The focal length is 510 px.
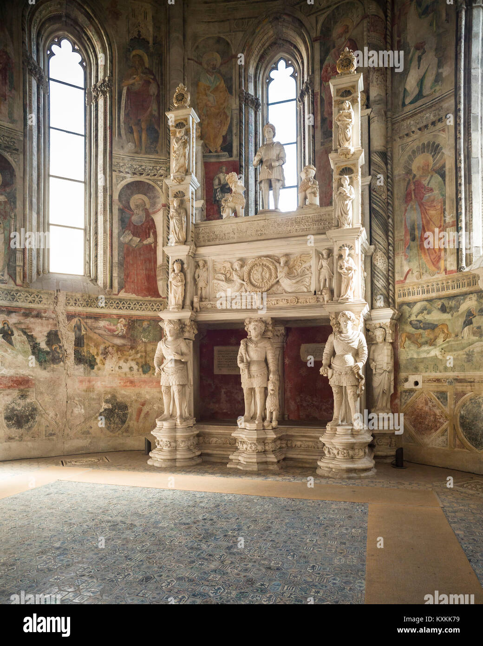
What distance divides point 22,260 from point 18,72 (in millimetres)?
4542

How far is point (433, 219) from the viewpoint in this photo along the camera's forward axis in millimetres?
10820

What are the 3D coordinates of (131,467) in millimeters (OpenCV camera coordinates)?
(-2182, 2862, 10016)

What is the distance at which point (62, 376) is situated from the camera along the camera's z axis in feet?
38.8

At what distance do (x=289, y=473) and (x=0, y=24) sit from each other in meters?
12.0

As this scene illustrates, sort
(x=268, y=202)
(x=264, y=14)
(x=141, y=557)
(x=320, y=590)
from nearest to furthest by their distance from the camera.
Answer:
1. (x=320, y=590)
2. (x=141, y=557)
3. (x=268, y=202)
4. (x=264, y=14)

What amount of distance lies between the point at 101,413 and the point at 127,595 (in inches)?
333

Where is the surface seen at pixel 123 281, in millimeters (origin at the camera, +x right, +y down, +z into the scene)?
(-2996, -1046, 12883)

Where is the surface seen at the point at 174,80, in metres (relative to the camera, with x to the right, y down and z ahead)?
(-1.82, -6.57, 13.70)

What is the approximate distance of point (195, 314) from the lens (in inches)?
415

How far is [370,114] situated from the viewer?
11.7 metres

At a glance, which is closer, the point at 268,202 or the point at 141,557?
the point at 141,557

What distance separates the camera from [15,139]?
11.8 meters

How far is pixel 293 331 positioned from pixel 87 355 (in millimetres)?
4969

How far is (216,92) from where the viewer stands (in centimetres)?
1420

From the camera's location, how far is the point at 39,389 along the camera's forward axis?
37.8 ft

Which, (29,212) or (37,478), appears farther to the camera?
(29,212)

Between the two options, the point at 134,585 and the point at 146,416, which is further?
the point at 146,416

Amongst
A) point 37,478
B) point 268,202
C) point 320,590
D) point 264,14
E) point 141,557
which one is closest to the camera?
point 320,590

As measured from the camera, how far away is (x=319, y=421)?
1124 centimetres

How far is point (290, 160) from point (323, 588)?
11.7 metres

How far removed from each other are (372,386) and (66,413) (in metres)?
7.02

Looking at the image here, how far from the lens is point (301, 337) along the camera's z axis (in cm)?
1186
